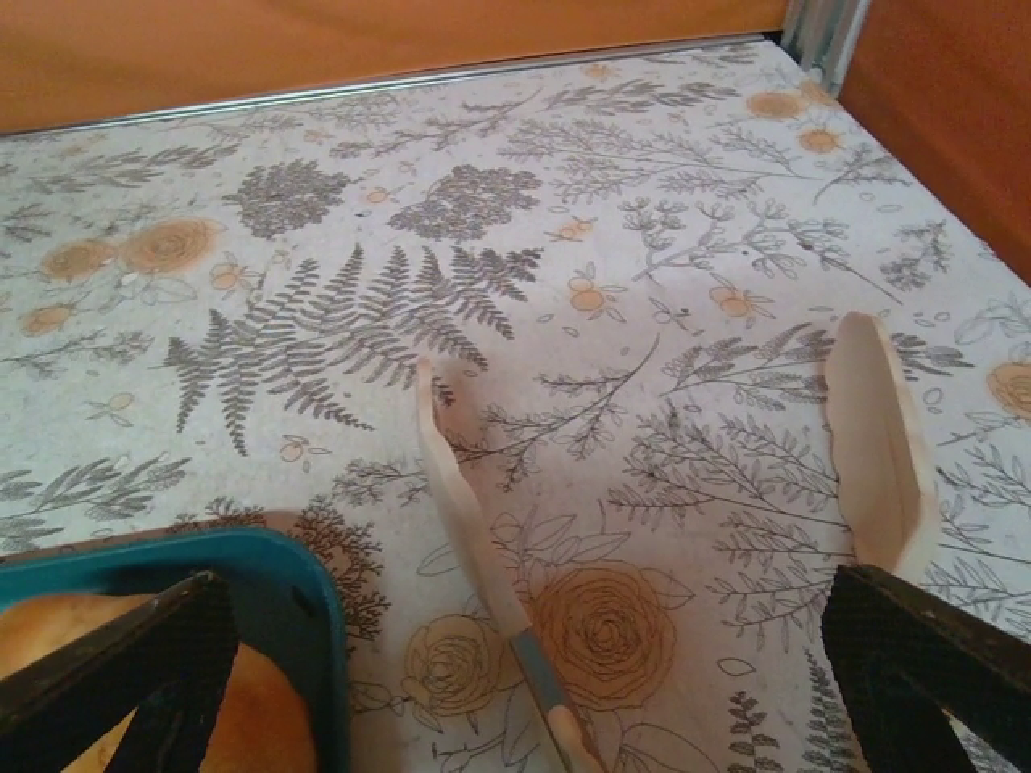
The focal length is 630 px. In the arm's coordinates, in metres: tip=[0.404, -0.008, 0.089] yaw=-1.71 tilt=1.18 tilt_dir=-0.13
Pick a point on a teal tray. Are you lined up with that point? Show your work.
Teal tray: pixel (287, 612)
Spot straight below the gripper: (538, 727)
Error right in the image ≈ -0.070 m
Error up in the image ≈ 0.029 m
Image right, in the arm's axes = (cos(yaw), sin(yaw)) = (cos(-1.71), sin(-1.71)) = (-0.139, -0.990)
Image up, in the arm's axes = (-sin(yaw), cos(yaw)) = (0.990, -0.139)
Move = error right · image right + error up · image up = -0.070 · (-0.139, -0.990) + 0.029 · (0.990, -0.139) = (0.038, 0.065) m
New position = tip + move = (0.404, -0.008) + (0.038, 0.065) = (0.442, 0.057) m
Length of the move = √(0.038² + 0.065²) = 0.075 m
Lined up (within 0.02 m)? 0.075 ≥ 0.02, so no
